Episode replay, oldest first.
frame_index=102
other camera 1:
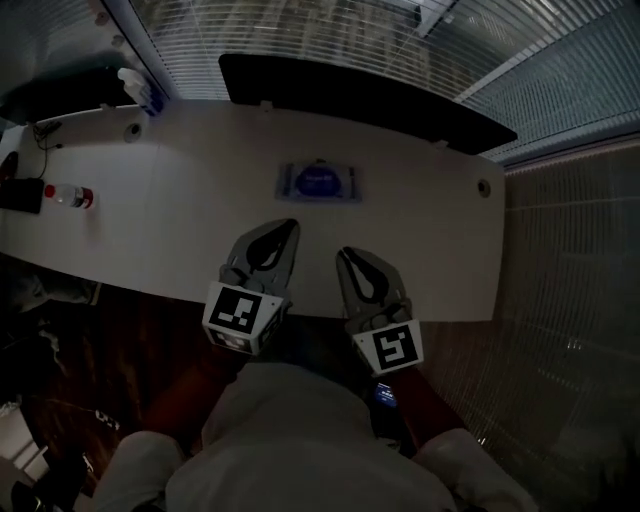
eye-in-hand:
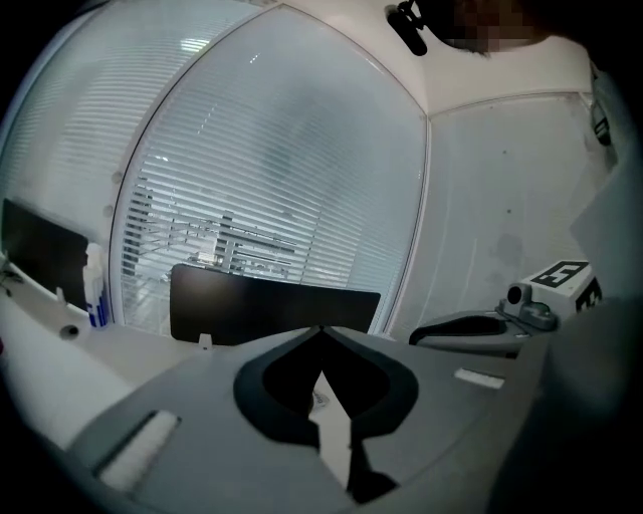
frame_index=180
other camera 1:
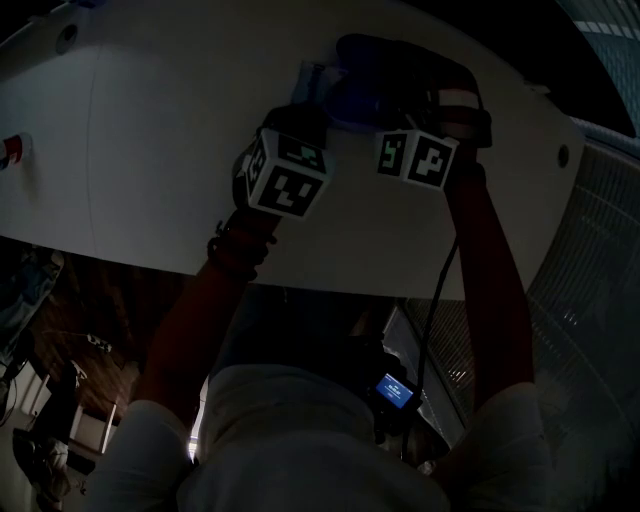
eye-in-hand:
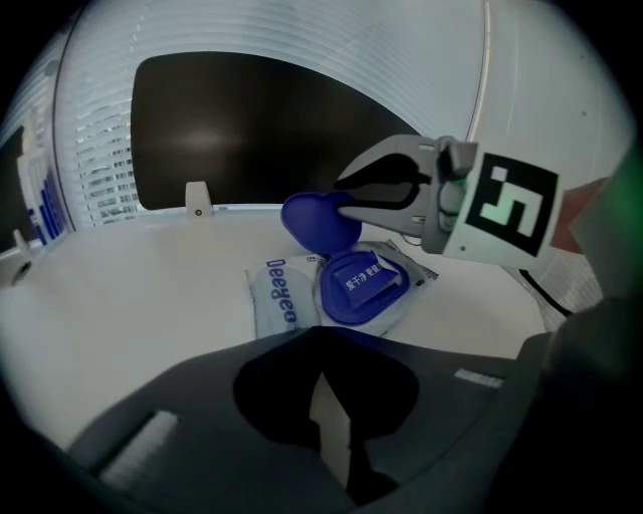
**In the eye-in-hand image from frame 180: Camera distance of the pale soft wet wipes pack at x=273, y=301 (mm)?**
111 mm.

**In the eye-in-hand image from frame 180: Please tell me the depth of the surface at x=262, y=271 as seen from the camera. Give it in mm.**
126 mm.

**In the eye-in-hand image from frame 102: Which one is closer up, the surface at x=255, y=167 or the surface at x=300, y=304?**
The surface at x=255, y=167.

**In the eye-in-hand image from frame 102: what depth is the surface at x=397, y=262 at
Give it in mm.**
740 mm.

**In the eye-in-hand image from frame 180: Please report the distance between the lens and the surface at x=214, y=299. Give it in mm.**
118 mm.

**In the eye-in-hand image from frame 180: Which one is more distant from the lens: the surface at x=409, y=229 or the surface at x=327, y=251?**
The surface at x=327, y=251.

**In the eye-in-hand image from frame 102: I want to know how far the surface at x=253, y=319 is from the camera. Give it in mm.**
411 mm.

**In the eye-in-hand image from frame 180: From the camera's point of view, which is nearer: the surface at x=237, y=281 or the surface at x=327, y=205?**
The surface at x=237, y=281.

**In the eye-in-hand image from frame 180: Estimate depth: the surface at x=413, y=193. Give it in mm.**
127 mm.

